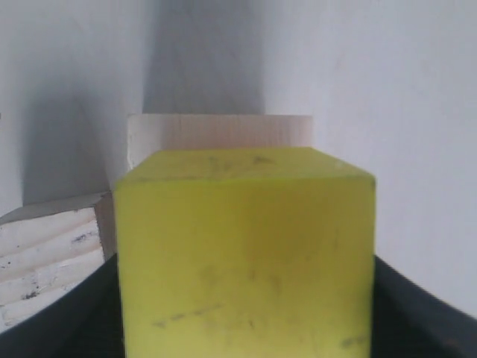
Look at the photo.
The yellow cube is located 4 cm from the end effector's fingertips.
